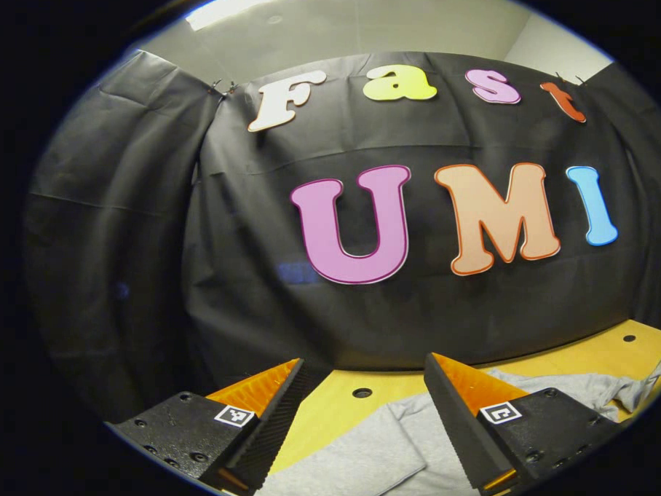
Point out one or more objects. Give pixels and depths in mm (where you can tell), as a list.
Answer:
- black wall (408, 303): 549 mm
- table (328, 412): 413 mm
- grey garment (372, 463)

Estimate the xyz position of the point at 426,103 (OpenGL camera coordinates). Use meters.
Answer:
(0.272, 0.513, -0.546)

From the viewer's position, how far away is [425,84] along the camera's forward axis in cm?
55.5

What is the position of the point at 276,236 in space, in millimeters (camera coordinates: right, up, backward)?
(-151, 37, -643)

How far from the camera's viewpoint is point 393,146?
0.56m

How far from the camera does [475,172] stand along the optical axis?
0.49m

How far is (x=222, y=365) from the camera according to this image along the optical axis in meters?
0.61

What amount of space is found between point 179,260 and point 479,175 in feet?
3.00

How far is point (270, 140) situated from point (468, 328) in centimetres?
87.4

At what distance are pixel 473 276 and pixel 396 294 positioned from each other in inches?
8.13

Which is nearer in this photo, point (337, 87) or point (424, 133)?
point (424, 133)

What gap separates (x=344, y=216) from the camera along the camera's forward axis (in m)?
0.59

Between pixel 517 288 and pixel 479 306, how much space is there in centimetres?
12.0

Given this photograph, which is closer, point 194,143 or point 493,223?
point 493,223

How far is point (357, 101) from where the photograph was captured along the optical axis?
2.025 ft

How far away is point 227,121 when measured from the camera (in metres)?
0.74

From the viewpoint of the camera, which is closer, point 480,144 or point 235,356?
point 480,144

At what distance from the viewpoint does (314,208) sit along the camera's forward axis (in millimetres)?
611
